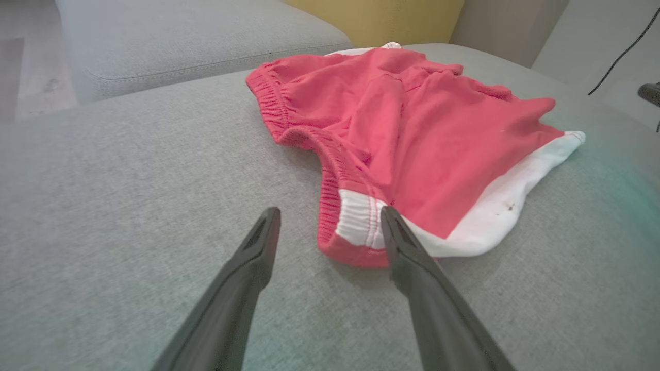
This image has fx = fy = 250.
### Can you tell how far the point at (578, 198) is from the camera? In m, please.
~0.201 m

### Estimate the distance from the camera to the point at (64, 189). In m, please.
~0.147 m

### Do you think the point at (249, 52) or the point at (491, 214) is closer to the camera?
the point at (491, 214)

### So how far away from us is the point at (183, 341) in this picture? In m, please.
~0.059 m

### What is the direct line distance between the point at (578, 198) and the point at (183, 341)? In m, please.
~0.282 m

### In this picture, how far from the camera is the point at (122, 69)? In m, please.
~0.366 m

